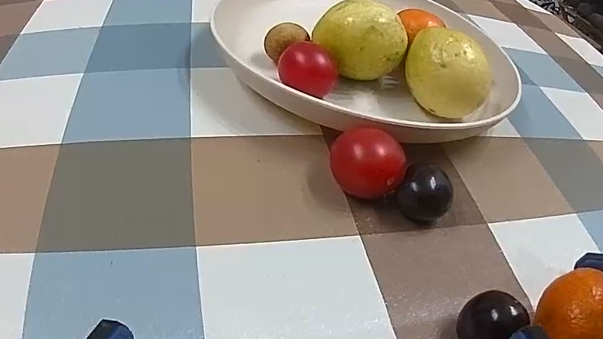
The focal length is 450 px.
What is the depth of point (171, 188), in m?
0.180
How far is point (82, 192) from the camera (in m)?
0.169
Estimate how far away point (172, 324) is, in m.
0.139
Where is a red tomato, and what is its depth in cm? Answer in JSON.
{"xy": [366, 158], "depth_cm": 18.0}
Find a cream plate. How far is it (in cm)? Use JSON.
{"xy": [257, 5], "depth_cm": 29.0}
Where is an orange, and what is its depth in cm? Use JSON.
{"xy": [579, 312], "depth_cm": 13.5}
